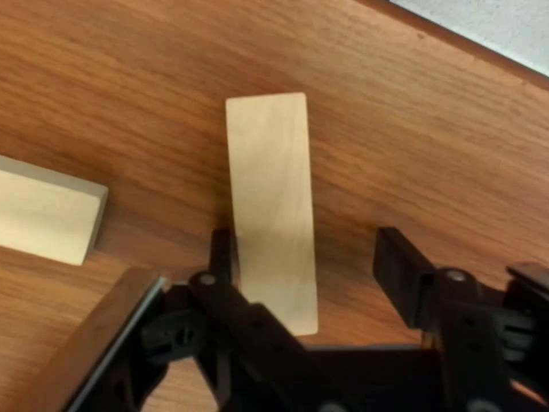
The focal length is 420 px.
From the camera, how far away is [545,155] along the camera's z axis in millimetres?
177

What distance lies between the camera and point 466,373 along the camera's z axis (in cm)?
8.2

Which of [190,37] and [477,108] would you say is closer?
[190,37]

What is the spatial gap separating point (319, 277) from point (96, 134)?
107 mm

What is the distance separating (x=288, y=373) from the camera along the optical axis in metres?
0.079

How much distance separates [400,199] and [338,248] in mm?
32

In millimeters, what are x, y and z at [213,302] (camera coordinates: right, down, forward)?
(-16, 25, 108)

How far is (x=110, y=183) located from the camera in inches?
6.17

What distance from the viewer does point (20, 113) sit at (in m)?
0.144

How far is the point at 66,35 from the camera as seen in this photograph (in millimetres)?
139

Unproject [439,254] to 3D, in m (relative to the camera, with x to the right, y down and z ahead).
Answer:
(0.070, 0.021, 0.186)

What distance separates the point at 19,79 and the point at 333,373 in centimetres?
13.9

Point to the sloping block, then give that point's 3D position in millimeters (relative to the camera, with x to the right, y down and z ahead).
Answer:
(273, 200), at (-1, -2, 152)

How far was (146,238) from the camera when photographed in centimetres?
16.6

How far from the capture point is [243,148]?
0.148 meters

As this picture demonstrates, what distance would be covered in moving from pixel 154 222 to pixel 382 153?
0.094 m

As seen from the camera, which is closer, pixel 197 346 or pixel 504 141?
pixel 197 346
